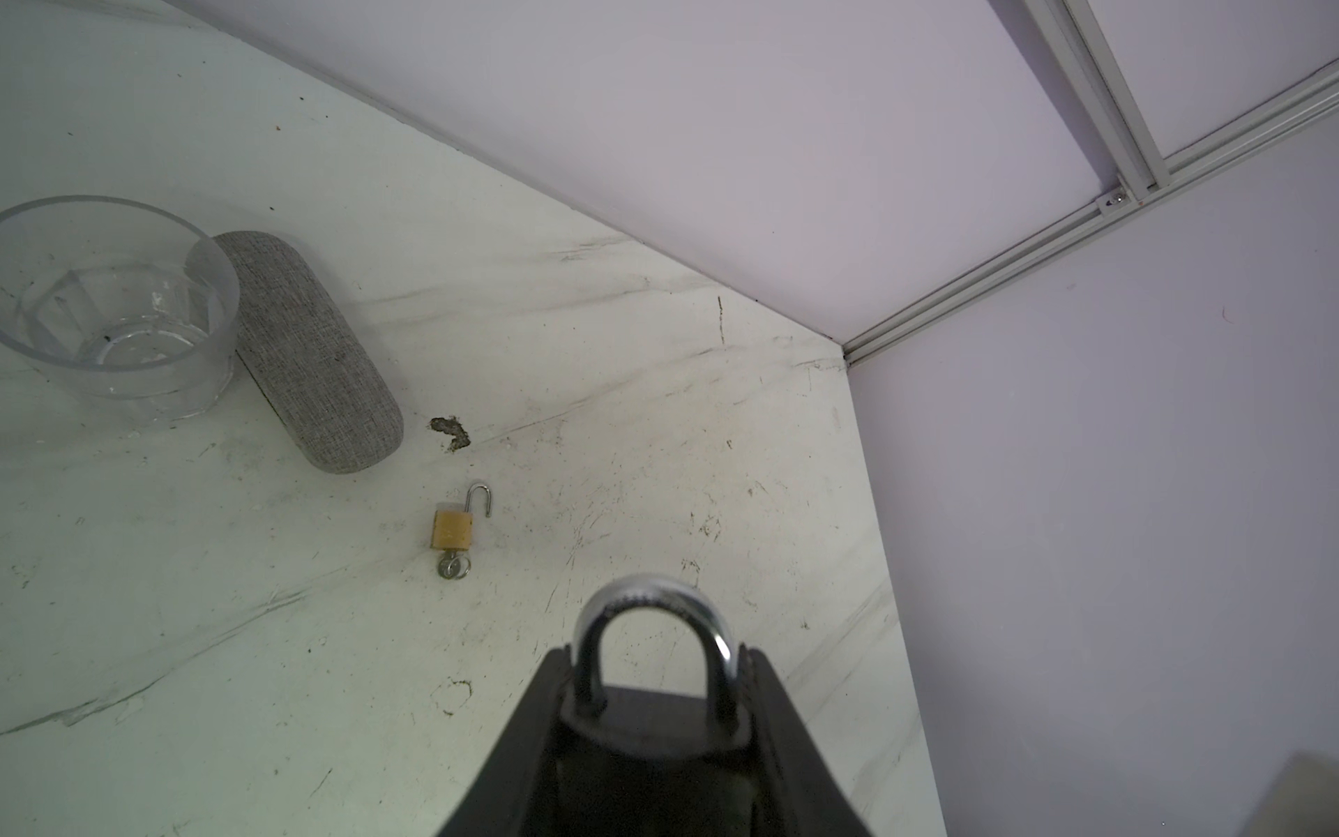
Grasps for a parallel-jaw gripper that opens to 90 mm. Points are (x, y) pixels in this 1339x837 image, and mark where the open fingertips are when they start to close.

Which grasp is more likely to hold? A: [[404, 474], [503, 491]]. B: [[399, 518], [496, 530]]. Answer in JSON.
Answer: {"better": "B", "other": "slips"}

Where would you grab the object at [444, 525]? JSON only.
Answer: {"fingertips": [[419, 519], [478, 531]]}

